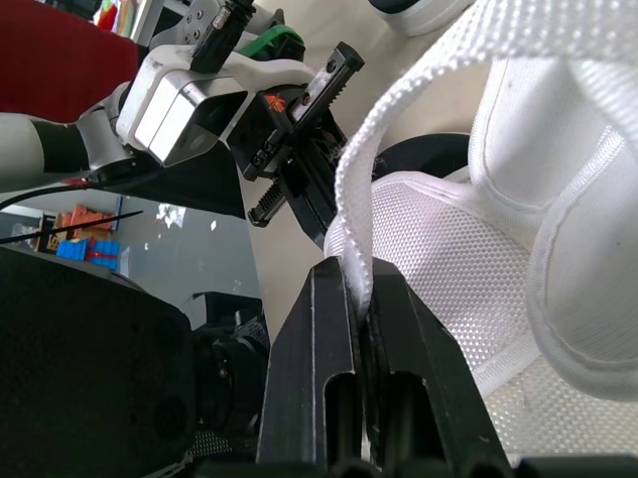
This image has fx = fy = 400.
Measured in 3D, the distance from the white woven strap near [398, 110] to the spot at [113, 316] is 11.5 inches.
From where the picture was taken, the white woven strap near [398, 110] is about 2.6 inches away.
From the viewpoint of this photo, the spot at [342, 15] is 11.3 inches away.
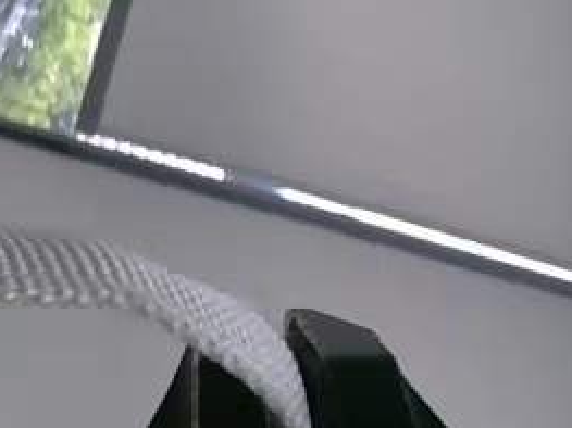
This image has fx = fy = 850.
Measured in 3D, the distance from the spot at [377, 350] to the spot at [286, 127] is 41.4 inches.
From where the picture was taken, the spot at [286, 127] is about 44.1 inches away.
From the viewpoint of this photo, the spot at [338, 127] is 44.9 inches away.
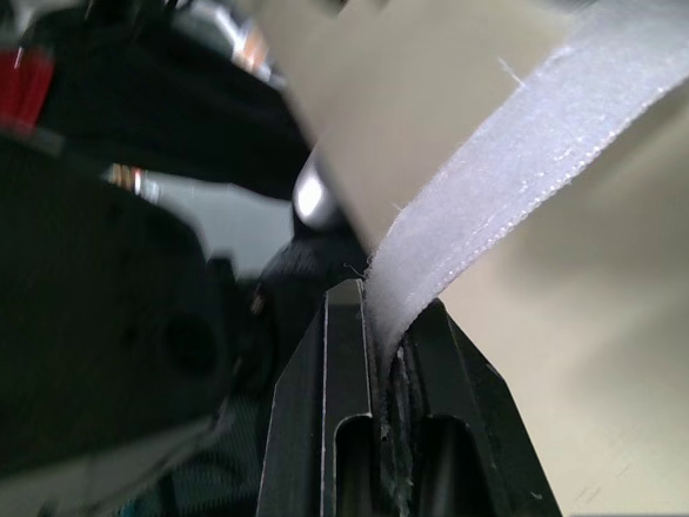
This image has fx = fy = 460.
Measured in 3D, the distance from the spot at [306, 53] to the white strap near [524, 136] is 7.5 inches.
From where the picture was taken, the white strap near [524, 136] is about 2.7 inches away.
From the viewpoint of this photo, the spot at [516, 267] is 5.5 inches away.
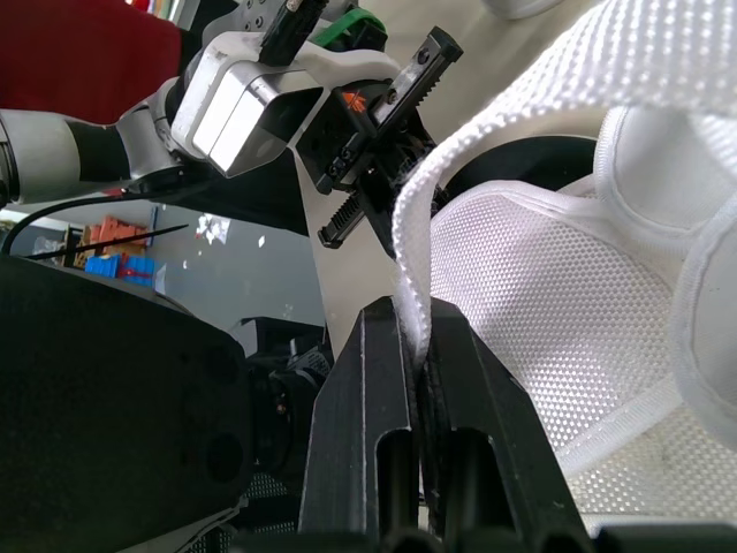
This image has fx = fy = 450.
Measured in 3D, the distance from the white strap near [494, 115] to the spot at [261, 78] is 4.7 inches.
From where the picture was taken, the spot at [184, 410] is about 11.4 inches away.
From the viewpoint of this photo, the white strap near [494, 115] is 2.6 inches away.
